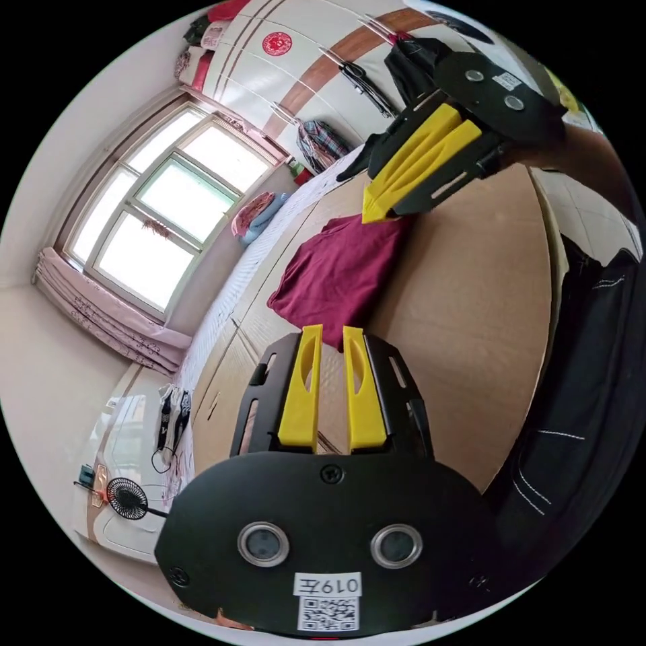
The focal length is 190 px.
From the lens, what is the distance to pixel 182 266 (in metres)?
2.792

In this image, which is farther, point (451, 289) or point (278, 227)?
point (278, 227)

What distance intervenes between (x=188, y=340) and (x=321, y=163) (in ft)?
11.990

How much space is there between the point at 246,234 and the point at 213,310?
51.04 inches

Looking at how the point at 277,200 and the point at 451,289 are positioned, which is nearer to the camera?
the point at 451,289

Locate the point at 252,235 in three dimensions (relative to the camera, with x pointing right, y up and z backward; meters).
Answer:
(-1.163, 1.444, -2.583)

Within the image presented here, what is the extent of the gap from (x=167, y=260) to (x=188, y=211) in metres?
1.000

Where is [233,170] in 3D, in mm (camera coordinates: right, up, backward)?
(-1919, 3222, -2751)

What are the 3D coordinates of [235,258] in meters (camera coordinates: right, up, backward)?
(-1.670, 1.279, -3.056)

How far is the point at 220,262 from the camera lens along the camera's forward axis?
295.9 centimetres

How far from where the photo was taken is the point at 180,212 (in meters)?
2.454

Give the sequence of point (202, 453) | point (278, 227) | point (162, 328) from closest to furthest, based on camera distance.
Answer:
point (202, 453), point (278, 227), point (162, 328)

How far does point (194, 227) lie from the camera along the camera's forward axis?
8.904 ft

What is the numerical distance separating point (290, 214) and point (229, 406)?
1.657 meters

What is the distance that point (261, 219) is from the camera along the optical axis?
2458mm

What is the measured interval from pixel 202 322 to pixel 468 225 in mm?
3538

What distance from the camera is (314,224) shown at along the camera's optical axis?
0.692m

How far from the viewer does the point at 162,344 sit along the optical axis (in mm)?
2444

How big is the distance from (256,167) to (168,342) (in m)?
3.833

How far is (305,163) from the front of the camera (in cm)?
270.1

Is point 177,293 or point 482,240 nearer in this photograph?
point 482,240

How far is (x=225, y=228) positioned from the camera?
285.0 cm

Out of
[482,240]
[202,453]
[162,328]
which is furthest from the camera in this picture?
[162,328]
